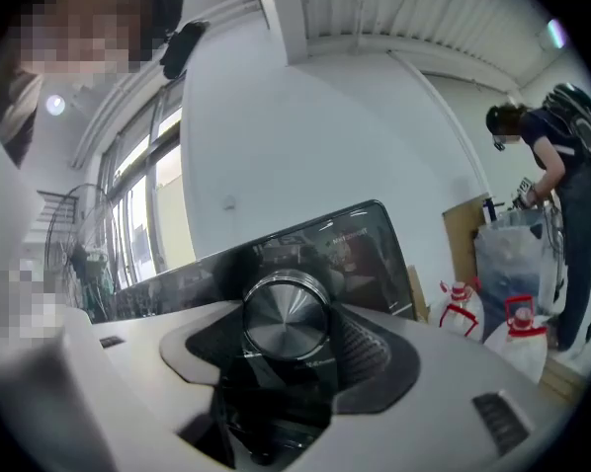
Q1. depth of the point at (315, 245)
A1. 10.5 cm

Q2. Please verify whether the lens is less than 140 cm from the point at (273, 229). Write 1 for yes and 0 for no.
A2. 1

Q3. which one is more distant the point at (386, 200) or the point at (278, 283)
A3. the point at (386, 200)

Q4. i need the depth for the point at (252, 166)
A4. 93.8 cm

